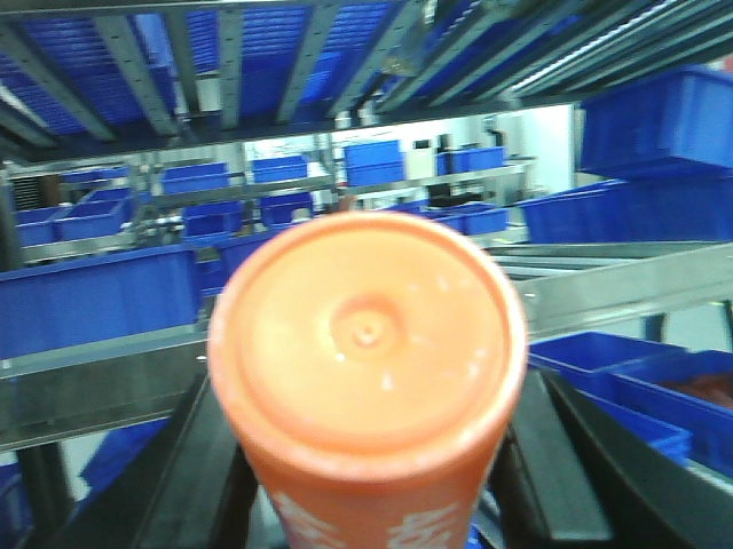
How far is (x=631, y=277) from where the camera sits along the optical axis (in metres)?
0.948

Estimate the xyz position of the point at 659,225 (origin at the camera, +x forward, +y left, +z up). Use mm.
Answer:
(1317, -680, 70)

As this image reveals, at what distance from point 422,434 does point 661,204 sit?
140.1 cm

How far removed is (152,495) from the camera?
80 mm

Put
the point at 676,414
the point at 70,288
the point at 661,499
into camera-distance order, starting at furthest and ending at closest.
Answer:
the point at 676,414, the point at 70,288, the point at 661,499

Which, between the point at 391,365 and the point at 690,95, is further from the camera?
the point at 690,95

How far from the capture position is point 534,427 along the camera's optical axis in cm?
9.4

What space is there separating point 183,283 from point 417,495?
3.490ft

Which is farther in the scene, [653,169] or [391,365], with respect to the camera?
[653,169]

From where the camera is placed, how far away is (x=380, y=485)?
7.2cm

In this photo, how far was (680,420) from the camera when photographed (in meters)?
1.693

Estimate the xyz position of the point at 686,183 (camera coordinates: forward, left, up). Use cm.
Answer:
(123.5, -69.7, 15.7)

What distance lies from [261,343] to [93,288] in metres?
1.073

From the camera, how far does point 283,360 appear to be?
0.081 meters

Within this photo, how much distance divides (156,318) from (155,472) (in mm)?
1071

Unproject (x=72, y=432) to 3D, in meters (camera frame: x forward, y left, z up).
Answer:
(0.783, 0.401, -0.244)

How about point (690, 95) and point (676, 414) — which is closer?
point (690, 95)

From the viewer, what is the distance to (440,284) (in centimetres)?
8.7

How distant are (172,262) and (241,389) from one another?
104.4 cm

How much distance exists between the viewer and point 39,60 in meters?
0.955

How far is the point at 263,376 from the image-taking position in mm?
79

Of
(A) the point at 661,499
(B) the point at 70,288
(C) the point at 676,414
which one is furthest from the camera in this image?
(C) the point at 676,414

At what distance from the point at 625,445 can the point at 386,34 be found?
104.2 cm
